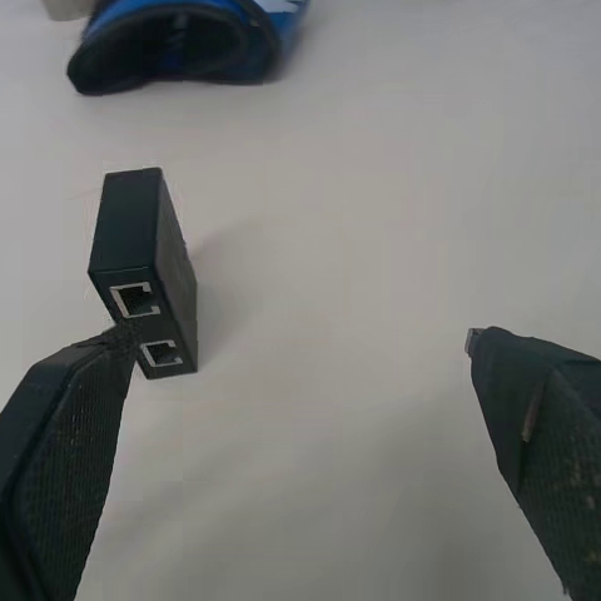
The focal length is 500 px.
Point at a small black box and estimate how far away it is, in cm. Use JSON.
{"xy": [142, 269], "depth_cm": 13.6}
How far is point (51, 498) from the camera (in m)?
0.063
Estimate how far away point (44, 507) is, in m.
0.061
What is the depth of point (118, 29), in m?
0.282
